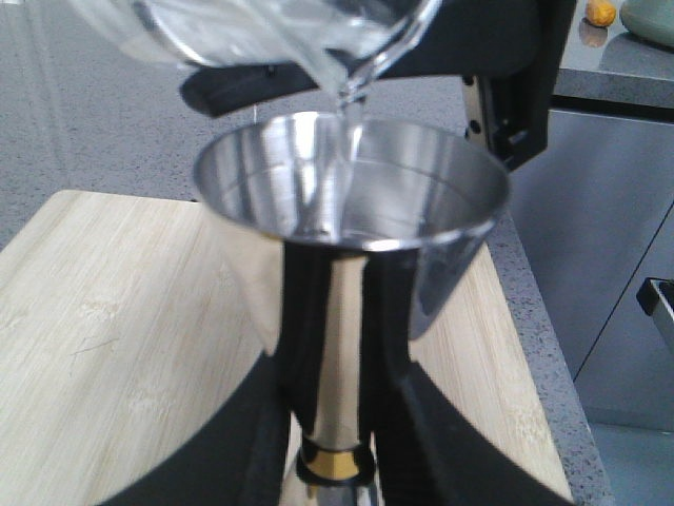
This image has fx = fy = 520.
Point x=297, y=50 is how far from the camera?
10.1cm
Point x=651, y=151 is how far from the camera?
80.8cm
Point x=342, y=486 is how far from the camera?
10.3cm
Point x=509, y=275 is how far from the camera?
33.8cm
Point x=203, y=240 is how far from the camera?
31.0cm
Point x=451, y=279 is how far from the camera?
7.6cm
